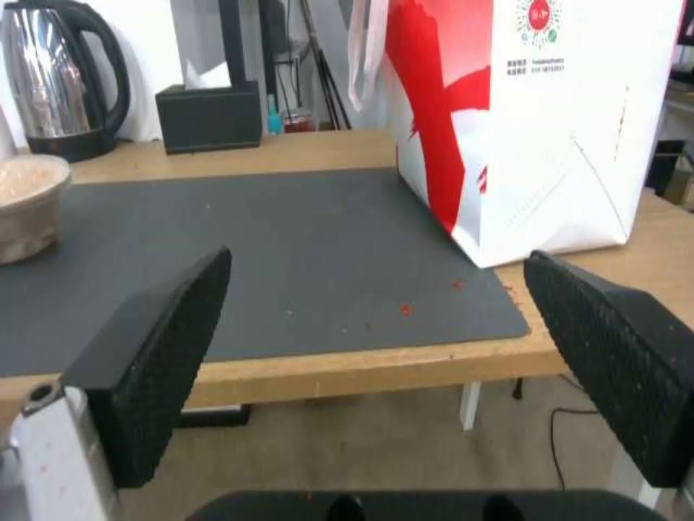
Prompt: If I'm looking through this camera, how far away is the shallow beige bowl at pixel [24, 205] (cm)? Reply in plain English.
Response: The camera is separated from the shallow beige bowl at pixel [24, 205] by 37.9 centimetres.

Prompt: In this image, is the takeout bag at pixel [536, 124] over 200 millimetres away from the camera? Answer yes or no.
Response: yes

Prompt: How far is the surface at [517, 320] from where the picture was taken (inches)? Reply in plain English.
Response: In camera coordinates, the surface at [517, 320] has a depth of 12.8 inches.

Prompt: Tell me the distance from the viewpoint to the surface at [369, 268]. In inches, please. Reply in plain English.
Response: The surface at [369, 268] sits 15.6 inches from the camera.

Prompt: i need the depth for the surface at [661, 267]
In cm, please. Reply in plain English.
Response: The surface at [661, 267] appears at a camera distance of 38.7 centimetres.

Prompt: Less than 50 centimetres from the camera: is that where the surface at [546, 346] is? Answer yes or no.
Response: yes

